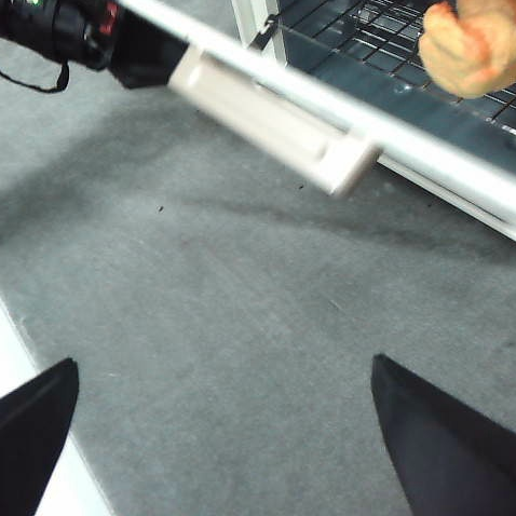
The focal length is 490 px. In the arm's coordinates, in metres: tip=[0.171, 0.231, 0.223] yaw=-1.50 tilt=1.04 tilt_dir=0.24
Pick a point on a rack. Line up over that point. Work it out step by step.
Rack: at (378, 30)
Where the gripper would land: (320, 514)
Error right in the picture ≈ 0.099 m
Error up in the picture ≈ 0.368 m
Picture right, in the arm's axes = (cos(yaw), sin(yaw)) = (cos(-1.50), sin(-1.50)) = (0.071, -0.997)
Picture up, in the arm's axes = (-sin(yaw), cos(yaw)) = (0.997, 0.071)
Move = error right × picture right + error up × picture up = 0.099 × (0.071, -0.997) + 0.368 × (0.997, 0.071) = (0.374, -0.073) m
New position = tip + move = (0.171, 0.231) + (0.374, -0.073) = (0.545, 0.158) m
Distance to move = √(0.374² + (-0.073)²) = 0.381 m
Lined up before the move (within 0.02 m)? 0.381 ≥ 0.02, so no
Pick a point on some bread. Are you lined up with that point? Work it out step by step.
Bread: at (476, 52)
Where the gripper would land: (320, 514)
Error right in the picture ≈ 0.114 m
Error up in the picture ≈ 0.175 m
Picture right, in the arm's axes = (cos(yaw), sin(yaw)) = (cos(-1.50), sin(-1.50)) = (0.071, -0.997)
Picture up, in the arm's axes = (-sin(yaw), cos(yaw)) = (0.997, 0.071)
Move = error right × picture right + error up × picture up = 0.114 × (0.071, -0.997) + 0.175 × (0.997, 0.071) = (0.183, -0.101) m
New position = tip + move = (0.171, 0.231) + (0.183, -0.101) = (0.354, 0.130) m
Distance to move = √(0.183² + (-0.101)²) = 0.209 m
Lined up (within 0.02 m)? 0.209 ≥ 0.02, so no
